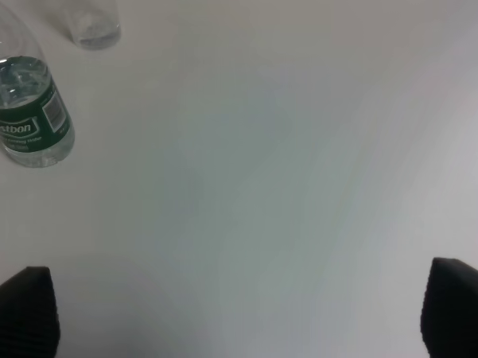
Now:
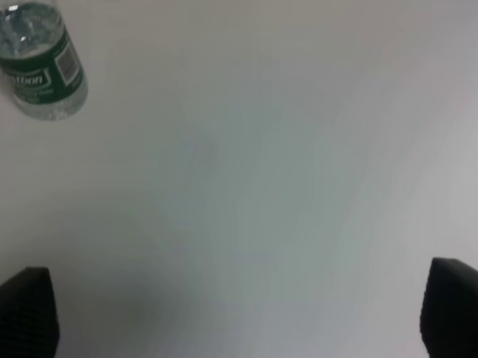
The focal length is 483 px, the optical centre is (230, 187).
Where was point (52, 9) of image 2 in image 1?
[39, 61]
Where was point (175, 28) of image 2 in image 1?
[157, 75]
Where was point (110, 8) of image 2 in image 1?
[94, 59]
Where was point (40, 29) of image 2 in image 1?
[27, 80]
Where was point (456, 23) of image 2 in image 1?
[421, 60]
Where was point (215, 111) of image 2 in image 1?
[198, 151]
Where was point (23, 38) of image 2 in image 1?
[12, 90]
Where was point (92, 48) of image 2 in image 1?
[78, 97]
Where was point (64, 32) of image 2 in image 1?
[51, 82]
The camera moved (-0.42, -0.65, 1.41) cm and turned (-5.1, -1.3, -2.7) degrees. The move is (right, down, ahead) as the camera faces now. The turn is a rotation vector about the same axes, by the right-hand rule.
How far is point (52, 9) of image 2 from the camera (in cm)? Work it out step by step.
Match in image 1: (39, 61)
Lens distortion: small
With the camera's turn undone = (39, 61) rotated by (5.1, 1.3, 2.7) degrees = (54, 6)
Shift in y = 6 - 9 = -3 px, too small to triangulate
Depth ≈ 34.6 cm
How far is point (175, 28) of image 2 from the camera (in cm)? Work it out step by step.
Match in image 1: (157, 75)
Lens distortion: small
With the camera's turn undone = (157, 75) rotated by (5.1, 1.3, 2.7) degrees = (173, 26)
Shift in x = 173 - 175 = -2 px, too small to triangulate
Depth ≈ 47.5 cm
